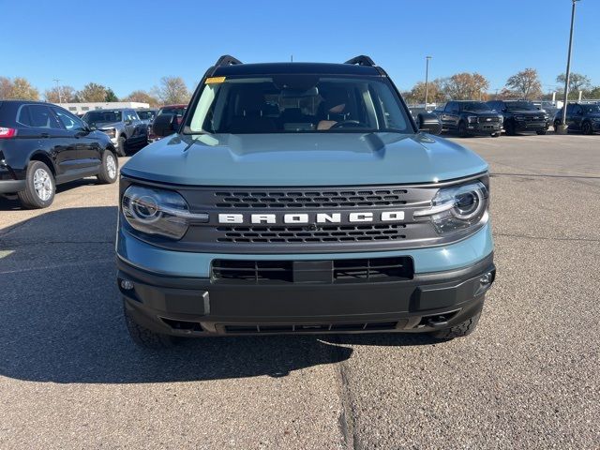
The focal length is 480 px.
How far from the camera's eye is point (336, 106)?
3.82 metres

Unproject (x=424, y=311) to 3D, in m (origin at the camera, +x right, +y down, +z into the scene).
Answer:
(0.60, 0.42, 2.33)

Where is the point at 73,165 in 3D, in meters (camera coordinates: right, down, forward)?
(-4.04, -1.06, 8.55)

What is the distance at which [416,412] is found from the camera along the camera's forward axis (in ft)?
8.15

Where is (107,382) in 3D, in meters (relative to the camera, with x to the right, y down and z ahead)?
(-1.11, 0.91, 2.77)

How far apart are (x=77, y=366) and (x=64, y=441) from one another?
0.70 metres

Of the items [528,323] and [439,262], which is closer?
[439,262]

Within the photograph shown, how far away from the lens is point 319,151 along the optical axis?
2.59m

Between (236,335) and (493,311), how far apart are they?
2.16 m

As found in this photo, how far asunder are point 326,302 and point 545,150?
17.3 meters

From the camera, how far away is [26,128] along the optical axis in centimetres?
727

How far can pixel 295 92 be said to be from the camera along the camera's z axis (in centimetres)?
382

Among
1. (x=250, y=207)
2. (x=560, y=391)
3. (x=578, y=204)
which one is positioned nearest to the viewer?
(x=250, y=207)

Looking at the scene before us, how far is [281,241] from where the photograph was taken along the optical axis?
2.25m

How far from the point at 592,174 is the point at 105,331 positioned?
1109 cm

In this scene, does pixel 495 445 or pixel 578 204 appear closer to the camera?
pixel 495 445

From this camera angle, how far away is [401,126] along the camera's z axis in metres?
3.63

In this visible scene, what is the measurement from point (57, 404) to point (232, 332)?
1074 mm

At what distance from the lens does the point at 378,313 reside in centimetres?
230

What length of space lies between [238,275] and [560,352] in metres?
2.15

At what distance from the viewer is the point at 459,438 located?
2285mm

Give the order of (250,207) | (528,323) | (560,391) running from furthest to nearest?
(528,323)
(560,391)
(250,207)

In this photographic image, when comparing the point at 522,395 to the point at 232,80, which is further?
the point at 232,80
